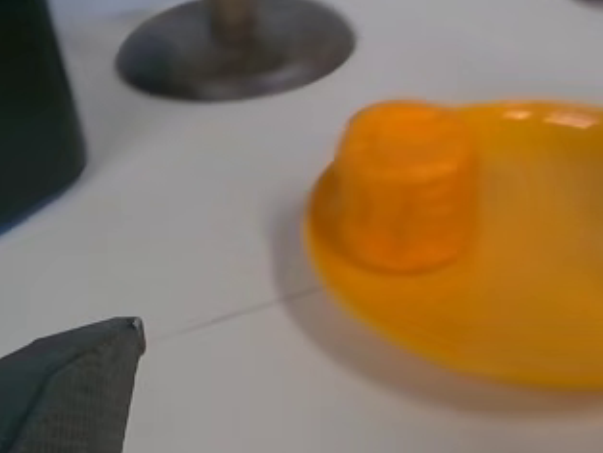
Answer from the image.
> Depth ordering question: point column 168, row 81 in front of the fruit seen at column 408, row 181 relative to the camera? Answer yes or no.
no
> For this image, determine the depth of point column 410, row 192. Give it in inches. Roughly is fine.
It's roughly 11 inches from the lens.
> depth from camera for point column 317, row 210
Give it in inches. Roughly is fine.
Maybe 12 inches.
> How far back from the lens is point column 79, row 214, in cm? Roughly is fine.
It's 37 centimeters away.
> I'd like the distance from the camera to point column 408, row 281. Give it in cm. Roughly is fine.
I'd estimate 30 centimeters.
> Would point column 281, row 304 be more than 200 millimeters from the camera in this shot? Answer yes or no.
yes
